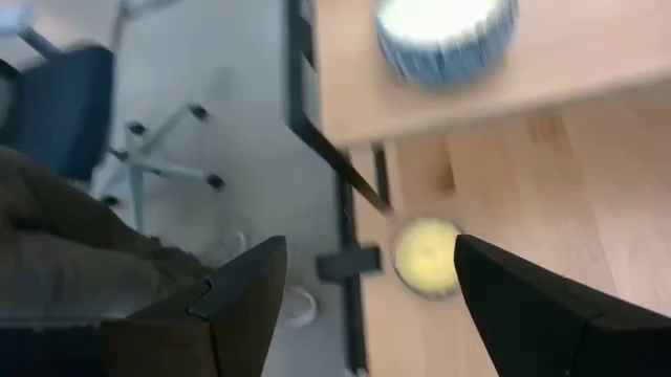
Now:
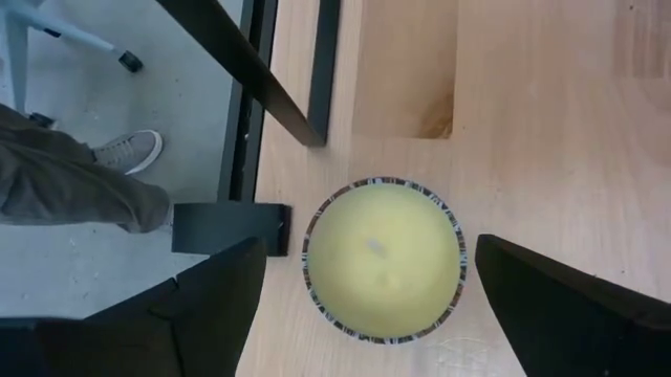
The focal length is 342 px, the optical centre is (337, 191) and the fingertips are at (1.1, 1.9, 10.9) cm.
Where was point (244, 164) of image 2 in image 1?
[349, 231]
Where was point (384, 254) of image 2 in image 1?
[432, 253]
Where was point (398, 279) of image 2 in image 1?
[441, 264]
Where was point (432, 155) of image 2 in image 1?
[448, 205]
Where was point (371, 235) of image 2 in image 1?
[424, 247]
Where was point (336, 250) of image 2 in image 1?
[408, 258]
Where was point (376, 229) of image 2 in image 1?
[425, 243]
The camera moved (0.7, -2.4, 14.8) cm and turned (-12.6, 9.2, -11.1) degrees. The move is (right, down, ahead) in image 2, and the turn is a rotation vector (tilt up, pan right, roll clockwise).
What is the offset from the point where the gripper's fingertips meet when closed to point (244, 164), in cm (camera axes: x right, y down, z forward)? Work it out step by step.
Same point in image 1: (349, 231)
Lens distortion: small
Corrected for the turn = (349, 231) rotated by (12.6, -9.2, 11.1) degrees = (293, 152)
Shift in x = 293 − 244 = 49 px
Pixels from centre = 293 − 337 = -44 px
Depth = (focal length × move right − pixels from centre × move ahead) / shift = (342 × 0.7 − (-44) × 14.8) / 49 = (239.4 − (-651.2)) / 49 = 890.6 / 49 = 18.2 cm
Right of the camera = (x − centre x) × depth / focal length = (244 − 337) × 18.2 / 342 = -4.9 cm
Down from the camera = (y − centre y) × depth / focal length = (164 − 191) × 18.2 / 342 = -1.4 cm
From the fingertips = (right, down, depth) − fingertips = (-4.9, -1.4, 18.2) − (1.1, 1.9, 10.9) = (-6.0, -3.3, 7.3) cm
Between the fingers? no
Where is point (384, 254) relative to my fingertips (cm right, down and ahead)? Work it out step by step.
Same point in image 1: (432, 253)
Lens distortion: small
Corrected for the turn = (432, 253) rotated by (12.6, -9.2, 11.1) degrees = (368, 188)
Shift in y = 188 − 254 = -66 px
Pixels from centre = 188 − 191 = -3 px
Depth = (focal length × move down − pixels from centre × move ahead) / shift = (342 × (-2.4) − (-3) × 14.8) / (-66) = (-820.8 − (-44.4)) / (-66) = -776.4 / (-66) = 11.8 cm
Right of the camera = (x − centre x) × depth / focal length = (384 − 337) × 11.8 / 342 = 1.6 cm
Down from the camera = (y − centre y) × depth / focal length = (254 − 191) × 11.8 / 342 = 2.2 cm
From the fingertips = (right, down, depth) − fingertips = (1.6, 2.2, 11.8) − (1.1, 1.9, 10.9) = (0.5, 0.3, 0.9) cm
Between the fingers? maybe
